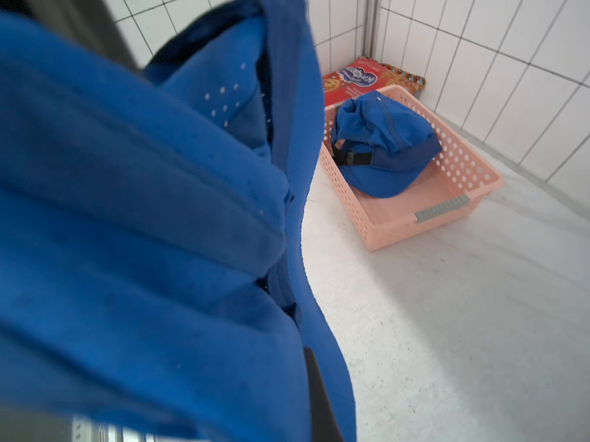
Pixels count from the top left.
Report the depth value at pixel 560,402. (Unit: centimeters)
28.3 cm
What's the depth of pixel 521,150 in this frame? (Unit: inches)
18.8 in
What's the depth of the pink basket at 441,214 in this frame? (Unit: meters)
0.352 m
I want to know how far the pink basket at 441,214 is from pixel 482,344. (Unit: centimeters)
16.6 cm
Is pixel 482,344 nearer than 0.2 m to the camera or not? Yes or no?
no
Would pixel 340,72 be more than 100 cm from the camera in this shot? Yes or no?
no
